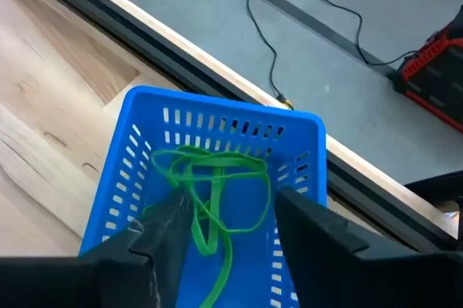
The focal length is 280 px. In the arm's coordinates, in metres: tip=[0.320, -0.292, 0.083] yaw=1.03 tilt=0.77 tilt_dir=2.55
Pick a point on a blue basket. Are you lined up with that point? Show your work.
Blue basket: at (170, 119)
Going straight down, the gripper lands at: (222, 226)
Error right in the image ≈ -0.034 m
Error up in the image ≈ 0.060 m
Image right, in the arm's axes = (cos(yaw), sin(yaw)) = (cos(1.03), sin(1.03)) = (0.515, 0.857)
Image up, in the arm's axes = (-sin(yaw), cos(yaw)) = (-0.857, 0.515)
Move = error right * image right + error up * image up = -0.034 * (0.515, 0.857) + 0.060 * (-0.857, 0.515) = (-0.069, 0.002) m
Target = tip + move = (0.320, -0.292) + (-0.069, 0.002) = (0.251, -0.290) m
Length of the move = sqrt((-0.069)^2 + 0.002^2) = 0.069 m
Lined up (within 0.02 m)? 0.069 >= 0.02, so no
